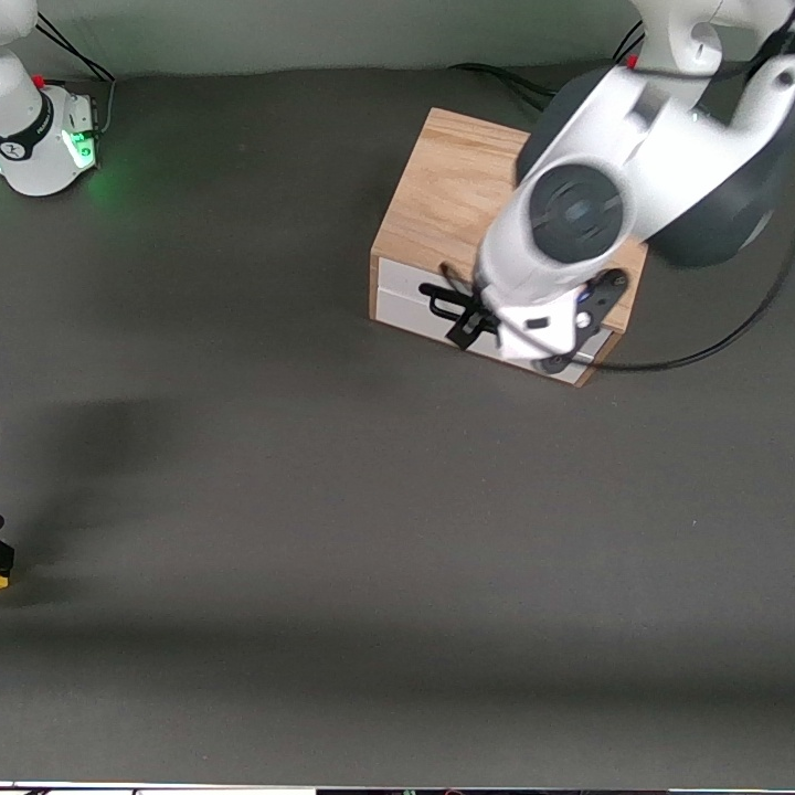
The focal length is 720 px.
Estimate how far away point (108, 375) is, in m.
1.140
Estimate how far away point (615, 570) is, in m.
1.002
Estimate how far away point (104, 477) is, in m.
1.082
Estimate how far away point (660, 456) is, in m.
1.056
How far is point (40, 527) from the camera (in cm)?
105.5
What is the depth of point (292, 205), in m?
1.223
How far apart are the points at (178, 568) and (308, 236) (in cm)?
57.3
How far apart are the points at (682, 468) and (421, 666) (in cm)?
47.5
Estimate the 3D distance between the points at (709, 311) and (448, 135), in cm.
50.4
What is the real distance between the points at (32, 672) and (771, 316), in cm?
121.8
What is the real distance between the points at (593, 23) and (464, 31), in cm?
22.4
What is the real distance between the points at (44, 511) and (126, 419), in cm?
18.0
